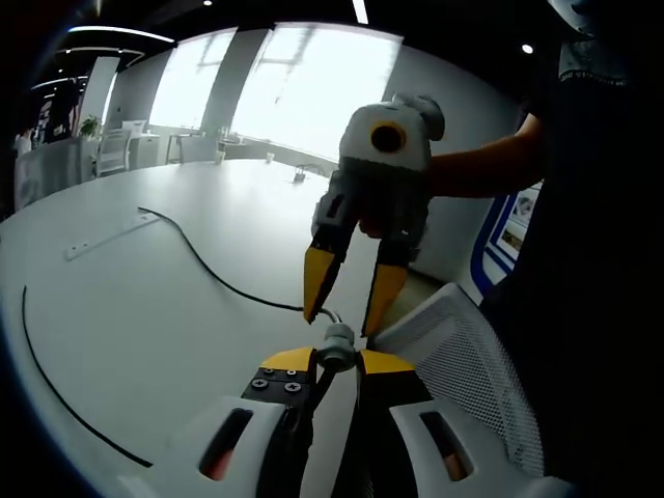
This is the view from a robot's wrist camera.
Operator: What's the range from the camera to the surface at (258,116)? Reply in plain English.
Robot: Relative to the camera, the surface at (258,116) sits at a depth of 2.44 meters.
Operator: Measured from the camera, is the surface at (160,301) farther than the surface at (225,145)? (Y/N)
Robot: N.
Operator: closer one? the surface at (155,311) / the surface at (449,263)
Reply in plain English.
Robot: Checking the surface at (155,311) against the surface at (449,263), the one with less depth is the surface at (155,311).
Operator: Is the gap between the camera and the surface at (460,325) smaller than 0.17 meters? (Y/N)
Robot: N.
